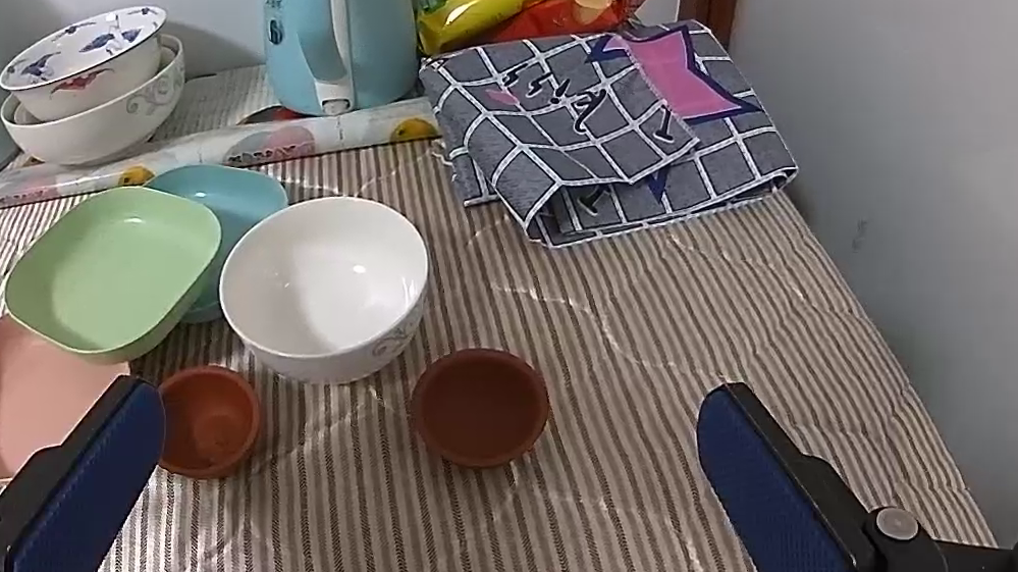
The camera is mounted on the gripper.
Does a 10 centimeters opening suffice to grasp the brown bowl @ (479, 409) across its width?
yes
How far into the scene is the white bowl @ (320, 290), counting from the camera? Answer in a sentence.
The camera sees the white bowl @ (320, 290) at a depth of 39.9 centimeters.
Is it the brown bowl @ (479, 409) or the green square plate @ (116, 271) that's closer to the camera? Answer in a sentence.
Weighing the brown bowl @ (479, 409) against the green square plate @ (116, 271) for camera distance, the nearer is the brown bowl.
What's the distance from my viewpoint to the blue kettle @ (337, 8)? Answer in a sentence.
The z-distance from the camera to the blue kettle @ (337, 8) is 47.4 centimeters.
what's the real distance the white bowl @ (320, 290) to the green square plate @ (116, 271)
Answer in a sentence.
As the crow flies, the white bowl @ (320, 290) to the green square plate @ (116, 271) is 14.7 centimeters.
